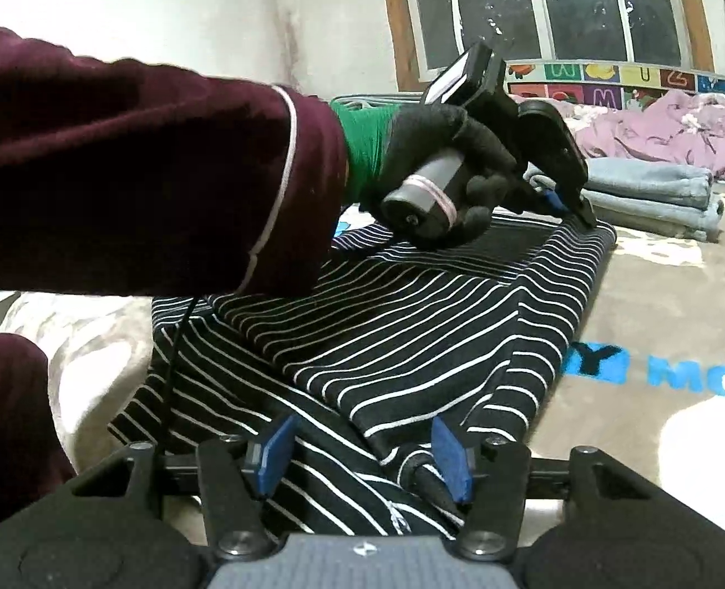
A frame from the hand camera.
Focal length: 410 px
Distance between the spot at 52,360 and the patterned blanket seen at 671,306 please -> roughly 46.6 cm
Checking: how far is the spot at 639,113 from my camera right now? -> roughly 121.3 cm
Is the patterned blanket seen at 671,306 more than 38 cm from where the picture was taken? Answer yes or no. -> no
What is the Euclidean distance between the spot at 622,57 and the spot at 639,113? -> roughly 27.7 cm
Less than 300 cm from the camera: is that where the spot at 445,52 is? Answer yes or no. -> yes
